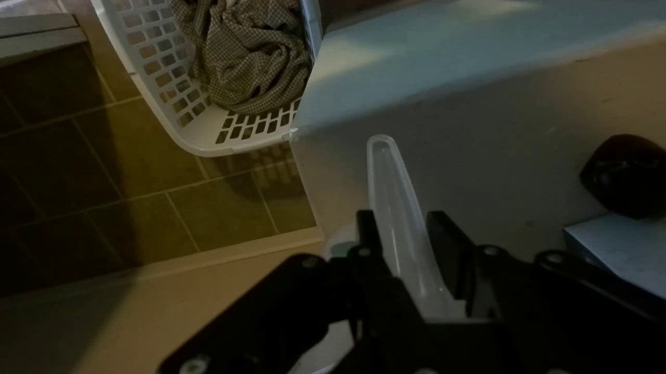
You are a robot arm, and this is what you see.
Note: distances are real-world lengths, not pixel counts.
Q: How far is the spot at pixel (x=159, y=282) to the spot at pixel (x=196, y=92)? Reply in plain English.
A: The distance of the spot at pixel (x=159, y=282) from the spot at pixel (x=196, y=92) is about 68.4 cm.
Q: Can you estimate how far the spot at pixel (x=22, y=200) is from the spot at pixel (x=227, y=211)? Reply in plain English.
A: The distance from the spot at pixel (x=227, y=211) to the spot at pixel (x=22, y=200) is 67.5 cm.
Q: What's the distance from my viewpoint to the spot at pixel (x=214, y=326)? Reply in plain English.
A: The spot at pixel (x=214, y=326) sits 9.3 cm from the camera.
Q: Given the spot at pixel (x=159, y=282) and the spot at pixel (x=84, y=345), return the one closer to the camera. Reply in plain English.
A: Between the spot at pixel (x=159, y=282) and the spot at pixel (x=84, y=345), the one more in the foreground is the spot at pixel (x=84, y=345).
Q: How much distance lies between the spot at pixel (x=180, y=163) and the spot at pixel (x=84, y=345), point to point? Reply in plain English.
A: The vector from the spot at pixel (x=180, y=163) to the spot at pixel (x=84, y=345) has a length of 59.7 cm.
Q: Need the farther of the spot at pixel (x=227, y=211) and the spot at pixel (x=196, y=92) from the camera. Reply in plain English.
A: Comparing how far the spot at pixel (x=227, y=211) and the spot at pixel (x=196, y=92) are from the camera, the farther is the spot at pixel (x=227, y=211).
